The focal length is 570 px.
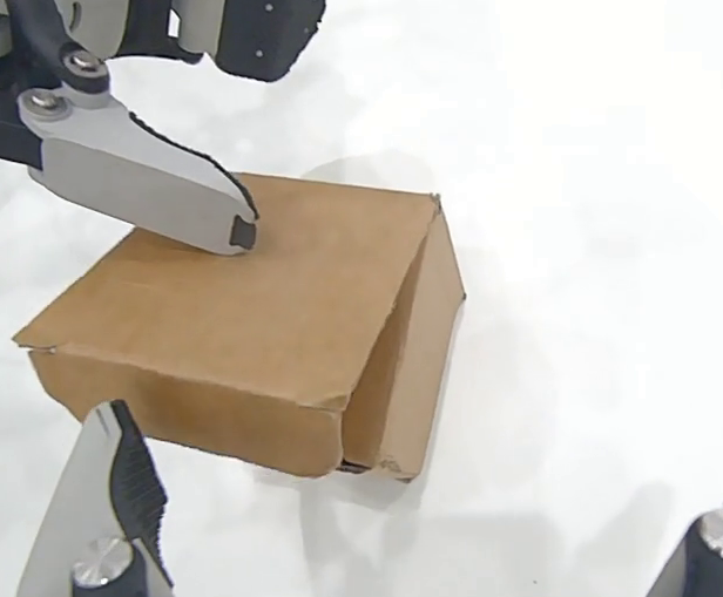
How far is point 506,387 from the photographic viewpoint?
22.2 centimetres

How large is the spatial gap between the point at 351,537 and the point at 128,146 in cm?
16.1

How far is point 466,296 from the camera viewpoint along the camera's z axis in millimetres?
238

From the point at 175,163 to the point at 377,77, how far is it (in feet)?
0.558

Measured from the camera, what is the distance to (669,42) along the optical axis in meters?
0.248

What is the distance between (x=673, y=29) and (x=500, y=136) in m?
0.095

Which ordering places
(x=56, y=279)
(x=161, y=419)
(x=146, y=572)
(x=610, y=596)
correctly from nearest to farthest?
(x=146, y=572)
(x=161, y=419)
(x=610, y=596)
(x=56, y=279)

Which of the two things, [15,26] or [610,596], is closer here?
[15,26]

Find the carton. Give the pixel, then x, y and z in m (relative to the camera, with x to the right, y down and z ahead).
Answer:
(258, 320), at (-0.024, 0.005, 0.136)

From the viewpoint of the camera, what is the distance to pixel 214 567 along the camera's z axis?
232 millimetres

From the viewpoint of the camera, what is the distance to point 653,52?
24.9cm

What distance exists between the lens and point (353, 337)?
0.130 metres

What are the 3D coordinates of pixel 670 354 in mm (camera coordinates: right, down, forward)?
(122, 21, 207)

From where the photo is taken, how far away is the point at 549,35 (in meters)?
0.266

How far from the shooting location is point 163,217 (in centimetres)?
14.4

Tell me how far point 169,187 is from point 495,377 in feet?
0.464

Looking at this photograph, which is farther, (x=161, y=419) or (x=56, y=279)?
(x=56, y=279)

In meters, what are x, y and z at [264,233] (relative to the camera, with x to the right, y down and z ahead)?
(-0.026, -0.017, 0.161)
